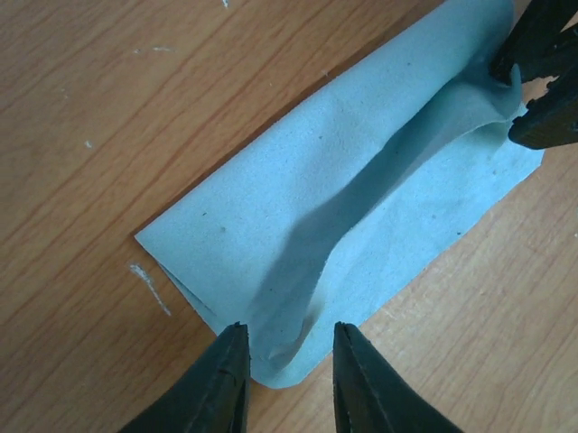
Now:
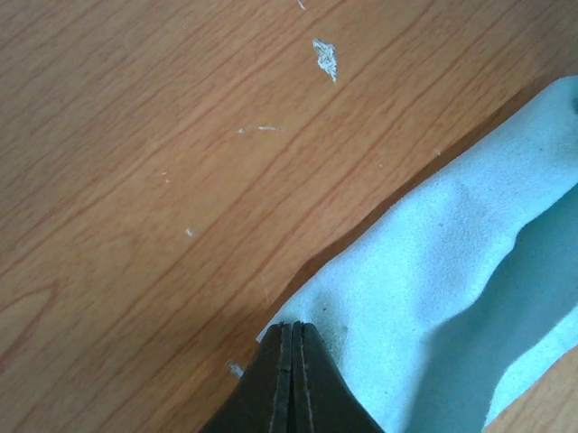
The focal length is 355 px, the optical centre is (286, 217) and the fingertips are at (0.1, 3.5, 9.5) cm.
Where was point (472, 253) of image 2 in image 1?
[347, 160]
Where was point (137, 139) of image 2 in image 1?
[35, 57]
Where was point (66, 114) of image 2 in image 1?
out of view
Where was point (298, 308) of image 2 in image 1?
[179, 214]
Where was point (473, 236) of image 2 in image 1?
[347, 146]
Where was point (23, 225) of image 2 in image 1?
out of view
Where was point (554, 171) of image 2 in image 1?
[419, 83]
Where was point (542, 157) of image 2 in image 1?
[409, 71]
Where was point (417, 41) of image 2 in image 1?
out of view
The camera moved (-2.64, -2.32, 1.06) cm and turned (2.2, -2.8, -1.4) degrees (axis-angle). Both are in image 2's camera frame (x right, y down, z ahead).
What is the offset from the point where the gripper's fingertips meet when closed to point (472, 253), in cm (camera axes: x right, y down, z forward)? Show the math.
Same point in image 1: (347, 160)
Lens distortion: small
Corrected for the turn = (347, 160) rotated by (-2.2, 2.8, 1.4) degrees = (366, 175)
Shift in x = 366 − 472 = -106 px
Pixels from centre = 366 − 286 = 80 px
Depth = (focal length × move right − pixels from centre × move ahead) / shift = (355 × (-2.64) − 80 × 1.06) / (-106) = (-937.2 − 84.8) / (-106) = -1022 / (-106) = 9.6 cm
Right of the camera = (x − centre x) × depth / focal length = (472 − 286) × 9.6 / 355 = 5.0 cm
Down from the camera = (y − centre y) × depth / focal length = (253 − 217) × 9.6 / 355 = 1.0 cm
From the fingertips = (right, down, depth) − fingertips = (5.0, 1.0, 9.6) − (0.1, 3.5, 9.5) = (4.9, -2.5, 0.1) cm
If I closed now, would that point be between the fingertips? no
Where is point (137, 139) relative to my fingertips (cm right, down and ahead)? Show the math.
Same point in image 1: (35, 57)
Lens distortion: small
Corrected for the turn = (35, 57) rotated by (-2.2, 2.8, 1.4) degrees = (68, 72)
Shift in x = 68 − 137 = -69 px
Pixels from centre = 68 − 286 = -218 px
Depth = (focal length × move right − pixels from centre × move ahead) / shift = (355 × (-2.64) − (-218) × 1.06) / (-69) = (-937.2 − (-231.08)) / (-69) = -706.12 / (-69) = 10.2 cm
Right of the camera = (x − centre x) × depth / focal length = (137 − 286) × 10.2 / 355 = -4.3 cm
Down from the camera = (y − centre y) × depth / focal length = (139 − 217) × 10.2 / 355 = -2.2 cm
From the fingertips = (right, down, depth) − fingertips = (-4.3, -2.2, 10.2) − (0.1, 3.5, 9.5) = (-4.4, -5.7, 0.7) cm
If I closed now, would that point be between the fingertips? no
